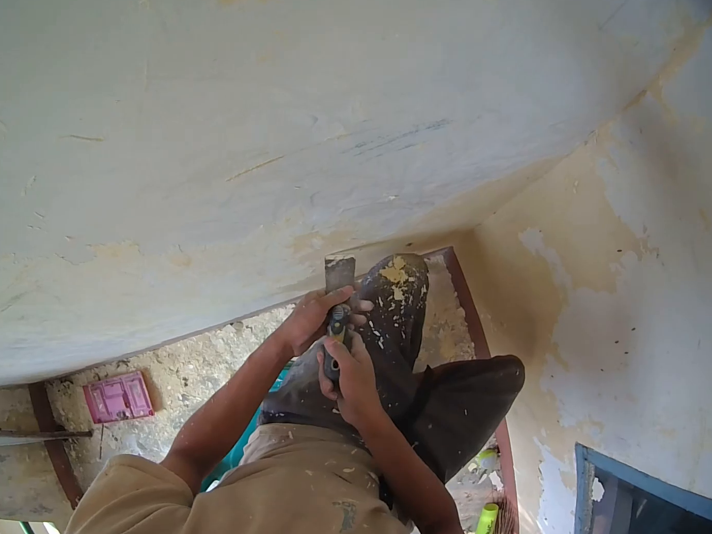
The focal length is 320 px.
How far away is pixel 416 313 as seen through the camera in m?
0.577

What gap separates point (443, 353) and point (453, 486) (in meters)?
0.512

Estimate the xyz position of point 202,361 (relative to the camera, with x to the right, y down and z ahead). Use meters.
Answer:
(-0.495, 0.310, 0.917)

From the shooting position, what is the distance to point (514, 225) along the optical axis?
582 millimetres

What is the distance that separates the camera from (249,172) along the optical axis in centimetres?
18.2

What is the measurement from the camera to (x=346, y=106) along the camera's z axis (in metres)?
0.157

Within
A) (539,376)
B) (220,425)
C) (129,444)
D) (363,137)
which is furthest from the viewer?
(129,444)

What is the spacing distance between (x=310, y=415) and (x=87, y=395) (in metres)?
1.065

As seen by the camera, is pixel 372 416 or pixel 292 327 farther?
pixel 292 327

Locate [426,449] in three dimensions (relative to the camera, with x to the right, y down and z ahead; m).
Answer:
(0.125, 0.296, 0.450)

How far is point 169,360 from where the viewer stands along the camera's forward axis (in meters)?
0.908

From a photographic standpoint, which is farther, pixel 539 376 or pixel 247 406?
pixel 539 376

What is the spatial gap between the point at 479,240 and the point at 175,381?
1.028 m

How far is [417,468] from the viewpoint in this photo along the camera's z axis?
35.2 centimetres

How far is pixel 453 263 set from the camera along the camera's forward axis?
965 millimetres

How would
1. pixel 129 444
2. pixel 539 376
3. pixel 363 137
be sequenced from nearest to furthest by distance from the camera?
1. pixel 363 137
2. pixel 539 376
3. pixel 129 444

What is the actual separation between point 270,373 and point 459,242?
66.7cm

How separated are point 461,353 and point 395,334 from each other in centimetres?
55.7

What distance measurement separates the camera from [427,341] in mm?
989

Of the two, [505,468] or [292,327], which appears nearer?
[292,327]

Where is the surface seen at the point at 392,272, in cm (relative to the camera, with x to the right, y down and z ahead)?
(6.8, 1.0, 57.8)

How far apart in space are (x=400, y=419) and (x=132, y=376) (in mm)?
950

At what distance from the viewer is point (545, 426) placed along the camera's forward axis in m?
0.611
